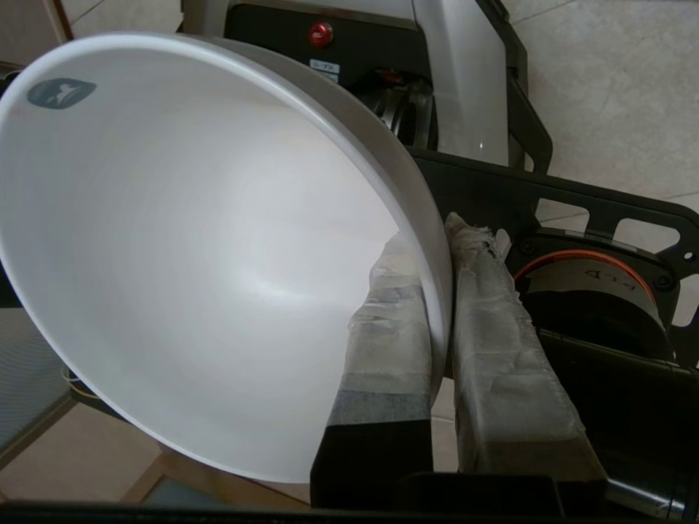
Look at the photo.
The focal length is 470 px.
<question>Let me know the depth of the tiled floor located at (x=694, y=94). Round it. Answer in a sentence.</question>
<answer>The depth is 61 centimeters.</answer>
<question>which of the surface at (x=647, y=130) and the surface at (x=330, y=41) does the camera see from farther away
Tell me briefly.</question>
<answer>The surface at (x=647, y=130), I'd say.</answer>
<question>How far from the camera would you say the surface at (x=601, y=306) is? Round it. Answer in a sentence.</question>
<answer>The depth is 20 centimeters.</answer>
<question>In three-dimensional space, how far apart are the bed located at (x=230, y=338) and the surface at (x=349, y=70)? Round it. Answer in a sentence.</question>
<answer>I can't tell, because I don't see any bed.</answer>
